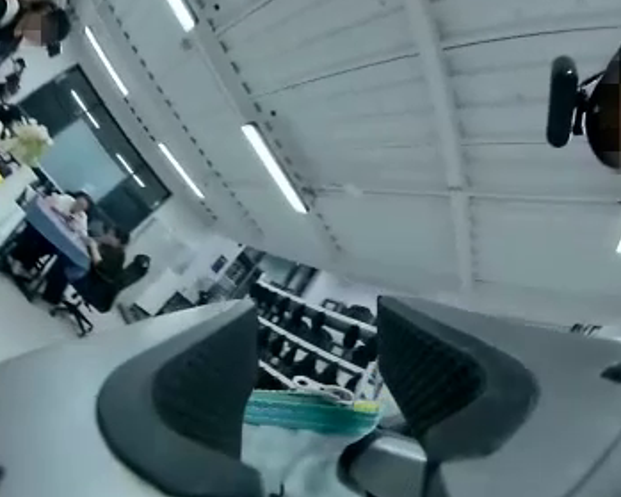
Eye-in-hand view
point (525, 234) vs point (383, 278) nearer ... point (525, 234)
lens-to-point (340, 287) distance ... 7.08 m
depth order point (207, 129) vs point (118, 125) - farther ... point (118, 125)
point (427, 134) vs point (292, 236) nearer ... point (427, 134)
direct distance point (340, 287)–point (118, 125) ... 6.35 m
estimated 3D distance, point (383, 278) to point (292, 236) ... 1.74 m
